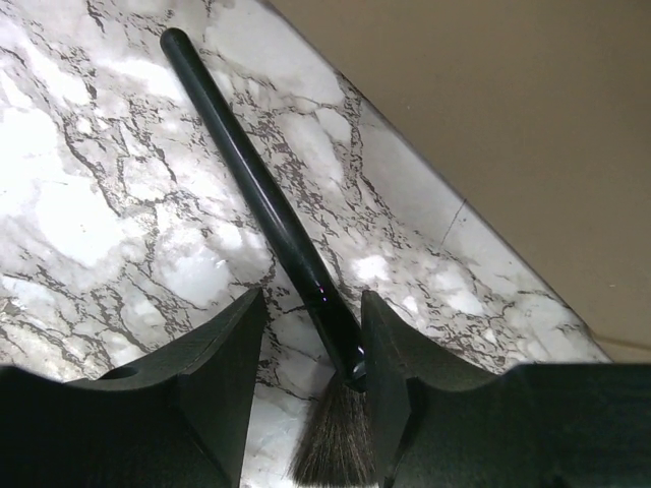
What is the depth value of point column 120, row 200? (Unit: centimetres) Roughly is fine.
14 centimetres, roughly.
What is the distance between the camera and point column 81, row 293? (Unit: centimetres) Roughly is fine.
It's roughly 14 centimetres from the lens.
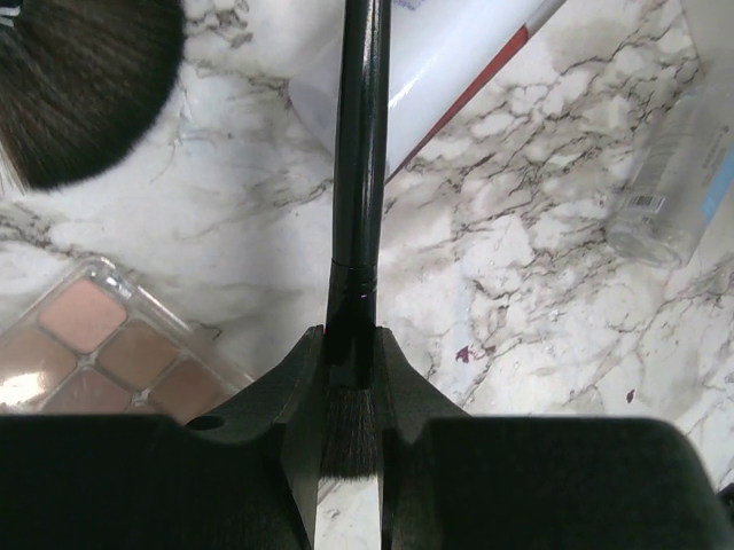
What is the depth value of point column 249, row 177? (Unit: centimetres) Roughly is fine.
16 centimetres, roughly.
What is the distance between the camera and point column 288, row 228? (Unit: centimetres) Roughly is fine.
It's roughly 17 centimetres from the lens.
